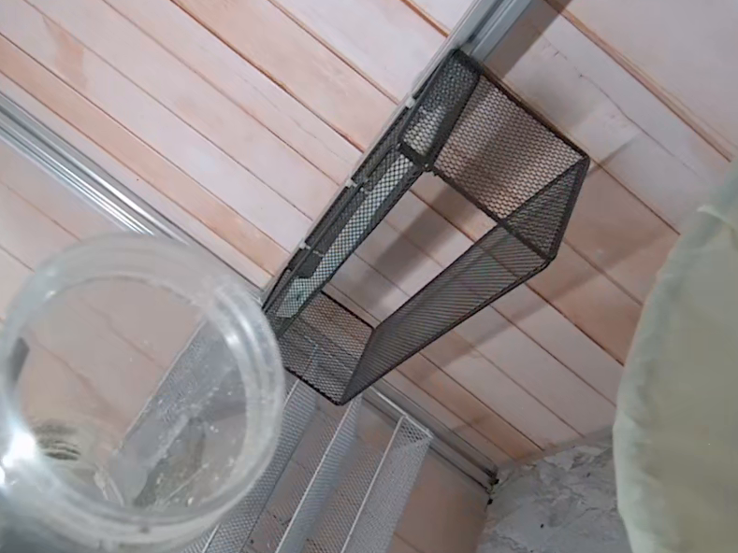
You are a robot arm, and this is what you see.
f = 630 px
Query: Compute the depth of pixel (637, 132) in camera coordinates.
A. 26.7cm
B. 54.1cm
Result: B. 54.1cm
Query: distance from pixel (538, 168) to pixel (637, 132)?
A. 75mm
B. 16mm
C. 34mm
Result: A. 75mm
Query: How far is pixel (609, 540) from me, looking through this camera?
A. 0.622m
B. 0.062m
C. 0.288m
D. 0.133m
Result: A. 0.622m
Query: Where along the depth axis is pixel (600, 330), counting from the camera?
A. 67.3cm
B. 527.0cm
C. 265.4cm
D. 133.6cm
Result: A. 67.3cm
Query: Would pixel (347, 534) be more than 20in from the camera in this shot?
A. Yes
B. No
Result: A. Yes
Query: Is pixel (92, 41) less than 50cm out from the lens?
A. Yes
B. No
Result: B. No
